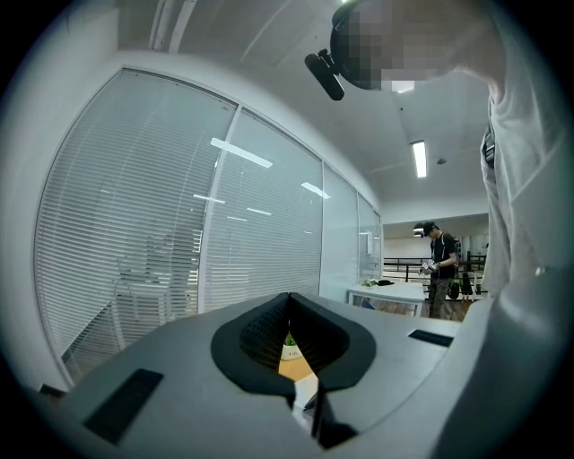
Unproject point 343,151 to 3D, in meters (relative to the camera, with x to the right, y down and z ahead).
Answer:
(1.076, -1.441, 2.198)

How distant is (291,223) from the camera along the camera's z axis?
1198 millimetres

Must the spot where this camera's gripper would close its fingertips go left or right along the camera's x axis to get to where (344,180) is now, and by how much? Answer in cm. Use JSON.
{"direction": "right", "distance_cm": 95.4}

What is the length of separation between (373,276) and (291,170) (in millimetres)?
3199

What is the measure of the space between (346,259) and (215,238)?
179.8 cm

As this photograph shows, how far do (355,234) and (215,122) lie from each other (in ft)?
7.810

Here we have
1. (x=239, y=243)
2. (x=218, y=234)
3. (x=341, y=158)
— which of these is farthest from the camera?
(x=341, y=158)

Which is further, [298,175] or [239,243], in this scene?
[298,175]

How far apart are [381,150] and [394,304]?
3.181 m

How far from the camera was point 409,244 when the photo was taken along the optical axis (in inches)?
159.35

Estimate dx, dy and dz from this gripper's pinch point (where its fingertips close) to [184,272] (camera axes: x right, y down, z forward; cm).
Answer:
(-56.6, 19.2, 51.2)

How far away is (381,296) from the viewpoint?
1.416 meters

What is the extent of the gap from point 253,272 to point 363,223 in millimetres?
2424

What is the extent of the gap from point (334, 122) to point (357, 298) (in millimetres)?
3120

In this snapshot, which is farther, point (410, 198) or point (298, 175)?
point (410, 198)

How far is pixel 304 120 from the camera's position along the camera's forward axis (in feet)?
4.902

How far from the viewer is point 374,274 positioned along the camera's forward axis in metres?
2.966

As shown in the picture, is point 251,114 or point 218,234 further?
point 251,114

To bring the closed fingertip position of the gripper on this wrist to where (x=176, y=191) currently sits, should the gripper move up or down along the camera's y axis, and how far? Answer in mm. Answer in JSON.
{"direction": "up", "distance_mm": 261}

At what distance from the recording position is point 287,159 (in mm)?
1217

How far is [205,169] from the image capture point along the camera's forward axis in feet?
2.412

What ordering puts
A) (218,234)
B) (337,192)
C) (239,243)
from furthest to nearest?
(337,192), (239,243), (218,234)

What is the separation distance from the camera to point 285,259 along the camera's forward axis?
3.674ft

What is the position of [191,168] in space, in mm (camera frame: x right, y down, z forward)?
(-566, -363, 676)

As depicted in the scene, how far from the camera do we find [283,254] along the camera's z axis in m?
1.112

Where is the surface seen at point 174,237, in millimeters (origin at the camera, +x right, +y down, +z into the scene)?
(-598, 47, 605)

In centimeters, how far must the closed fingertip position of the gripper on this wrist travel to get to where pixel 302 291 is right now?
126.1
